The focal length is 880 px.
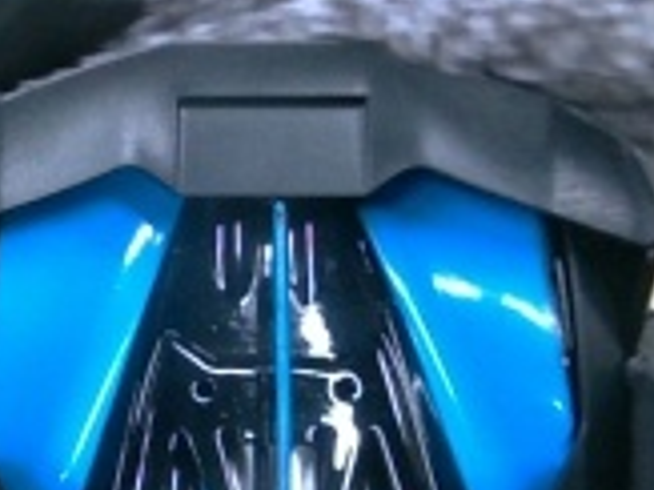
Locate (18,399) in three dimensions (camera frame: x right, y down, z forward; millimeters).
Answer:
(-25, 13, 68)

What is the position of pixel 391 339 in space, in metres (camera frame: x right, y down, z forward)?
(0.005, 0.008, 0.075)

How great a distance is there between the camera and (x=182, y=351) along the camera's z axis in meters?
0.073

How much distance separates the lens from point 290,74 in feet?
0.247

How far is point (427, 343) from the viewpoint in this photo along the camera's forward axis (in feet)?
0.240

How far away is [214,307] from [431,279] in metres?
0.018

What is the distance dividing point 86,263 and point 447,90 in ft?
0.112

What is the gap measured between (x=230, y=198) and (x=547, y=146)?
2.6cm

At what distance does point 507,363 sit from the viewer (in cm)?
7.4

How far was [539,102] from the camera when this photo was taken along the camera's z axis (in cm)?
7.8

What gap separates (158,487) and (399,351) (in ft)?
0.075

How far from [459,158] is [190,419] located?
0.102 feet

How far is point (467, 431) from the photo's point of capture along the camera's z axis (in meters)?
0.072

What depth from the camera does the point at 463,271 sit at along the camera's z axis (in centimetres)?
7.5

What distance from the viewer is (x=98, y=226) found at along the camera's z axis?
7.3 centimetres

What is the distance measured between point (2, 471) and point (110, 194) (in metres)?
0.025

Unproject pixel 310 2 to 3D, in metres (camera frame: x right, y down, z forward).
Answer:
(-0.002, -0.024, 0.090)

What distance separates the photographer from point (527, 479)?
0.072 m
